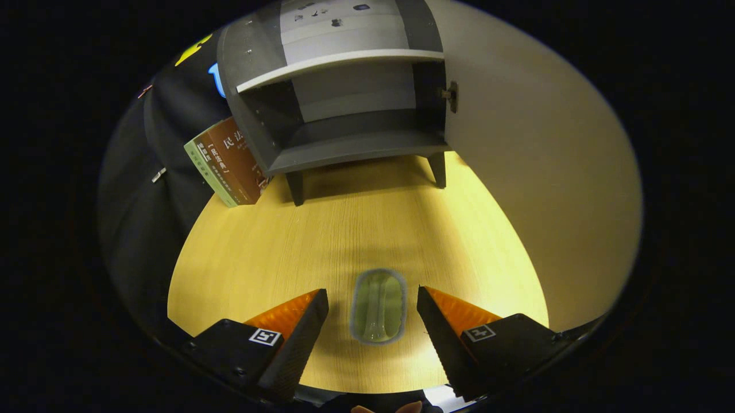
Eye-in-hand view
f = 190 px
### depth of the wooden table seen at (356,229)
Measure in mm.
about 360mm

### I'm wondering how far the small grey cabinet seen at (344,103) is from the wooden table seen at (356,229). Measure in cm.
about 44.3cm

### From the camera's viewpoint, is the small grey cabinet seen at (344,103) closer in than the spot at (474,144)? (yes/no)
no

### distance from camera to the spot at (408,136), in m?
about 0.350m

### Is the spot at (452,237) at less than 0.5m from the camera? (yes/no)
yes

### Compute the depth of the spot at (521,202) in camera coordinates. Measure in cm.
about 14.7cm

